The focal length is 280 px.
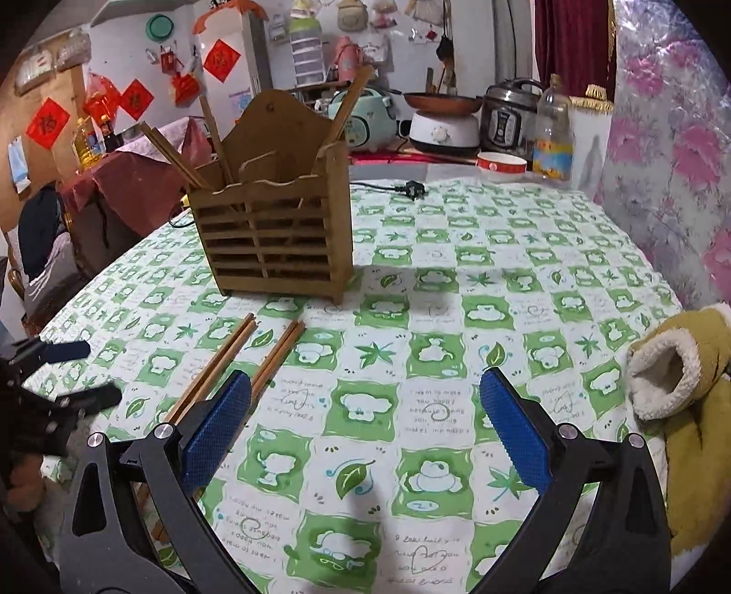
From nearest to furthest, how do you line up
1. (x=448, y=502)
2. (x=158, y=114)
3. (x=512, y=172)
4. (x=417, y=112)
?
(x=448, y=502) < (x=512, y=172) < (x=417, y=112) < (x=158, y=114)

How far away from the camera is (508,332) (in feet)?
0.68

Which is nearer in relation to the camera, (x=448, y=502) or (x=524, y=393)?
(x=448, y=502)

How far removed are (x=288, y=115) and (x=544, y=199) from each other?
0.48m

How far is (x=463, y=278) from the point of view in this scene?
271 millimetres

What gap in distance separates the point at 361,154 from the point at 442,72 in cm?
164.4

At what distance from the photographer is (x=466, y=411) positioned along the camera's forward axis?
0.16 meters

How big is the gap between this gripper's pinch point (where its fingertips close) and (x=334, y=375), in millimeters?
73

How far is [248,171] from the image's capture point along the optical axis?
203 millimetres

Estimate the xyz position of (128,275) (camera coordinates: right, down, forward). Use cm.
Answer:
(-39.4, -2.7, 34.2)

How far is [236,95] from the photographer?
1.80 meters

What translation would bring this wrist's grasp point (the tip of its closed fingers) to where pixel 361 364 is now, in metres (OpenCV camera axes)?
(-0.004, 0.016, 0.070)

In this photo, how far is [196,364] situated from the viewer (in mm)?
203

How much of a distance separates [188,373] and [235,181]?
19.5cm

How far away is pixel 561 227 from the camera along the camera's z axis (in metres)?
0.36

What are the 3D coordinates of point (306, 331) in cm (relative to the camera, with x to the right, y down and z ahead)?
(-5.0, 3.3, 23.1)

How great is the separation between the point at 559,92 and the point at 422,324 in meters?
0.68

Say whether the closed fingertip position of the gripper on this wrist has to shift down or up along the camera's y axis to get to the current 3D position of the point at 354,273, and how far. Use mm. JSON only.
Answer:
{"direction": "up", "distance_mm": 56}

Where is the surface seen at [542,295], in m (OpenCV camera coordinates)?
(0.173, 0.003, 0.238)

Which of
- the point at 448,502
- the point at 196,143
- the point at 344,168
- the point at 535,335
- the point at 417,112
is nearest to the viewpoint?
the point at 448,502

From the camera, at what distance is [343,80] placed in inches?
63.53

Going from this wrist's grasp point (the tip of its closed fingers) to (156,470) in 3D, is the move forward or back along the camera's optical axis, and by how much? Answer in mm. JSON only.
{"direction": "back", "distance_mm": 84}

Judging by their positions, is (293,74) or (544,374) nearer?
(544,374)

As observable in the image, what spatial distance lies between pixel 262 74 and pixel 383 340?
8.796 feet

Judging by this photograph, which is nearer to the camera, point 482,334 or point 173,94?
point 482,334

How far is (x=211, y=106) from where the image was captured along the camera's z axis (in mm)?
1890

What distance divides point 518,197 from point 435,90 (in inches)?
78.25
